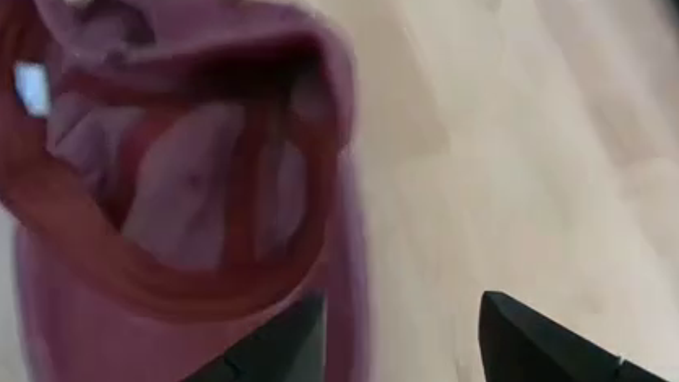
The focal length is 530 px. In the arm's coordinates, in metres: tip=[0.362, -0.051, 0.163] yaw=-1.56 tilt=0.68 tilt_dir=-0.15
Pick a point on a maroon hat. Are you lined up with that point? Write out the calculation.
Maroon hat: at (171, 184)
Going straight down, the gripper lands at: (340, 361)
Gap right in the image: about -0.088 m
Gap up in the image: about 0.086 m
Image right, in the arm's axes = (cos(yaw), sin(yaw)) = (cos(-1.56), sin(-1.56)) = (0.011, -1.000)
Image up, in the arm's axes = (-sin(yaw), cos(yaw)) = (1.000, 0.011)
Move = gap right * image right + gap up * image up = -0.088 * (0.011, -1.000) + 0.086 * (1.000, 0.011) = (0.085, 0.089) m
New position = tip + move = (0.362, -0.051) + (0.085, 0.089) = (0.447, 0.038) m
Distance to move = sqrt(0.085^2 + 0.089^2) = 0.123 m
Lined up (within 0.02 m)? 0.123 >= 0.02, so no
